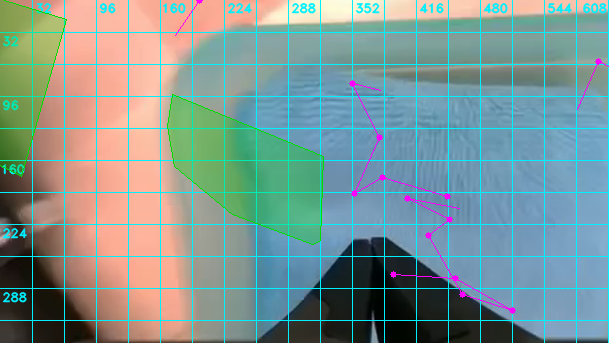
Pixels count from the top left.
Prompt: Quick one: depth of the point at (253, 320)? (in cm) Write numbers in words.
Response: Seventeen centimetres

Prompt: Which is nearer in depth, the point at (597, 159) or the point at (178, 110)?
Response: The point at (597, 159)

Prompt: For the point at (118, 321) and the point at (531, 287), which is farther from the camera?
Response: The point at (118, 321)

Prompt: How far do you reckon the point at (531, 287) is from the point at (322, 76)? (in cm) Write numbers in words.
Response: Ten centimetres

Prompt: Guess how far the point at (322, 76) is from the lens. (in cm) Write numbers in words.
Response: Fifteen centimetres

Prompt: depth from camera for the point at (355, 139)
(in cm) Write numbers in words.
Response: Fourteen centimetres

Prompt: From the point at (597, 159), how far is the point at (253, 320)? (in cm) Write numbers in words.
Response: Fourteen centimetres

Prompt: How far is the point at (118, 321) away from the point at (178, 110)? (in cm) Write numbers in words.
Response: Ten centimetres

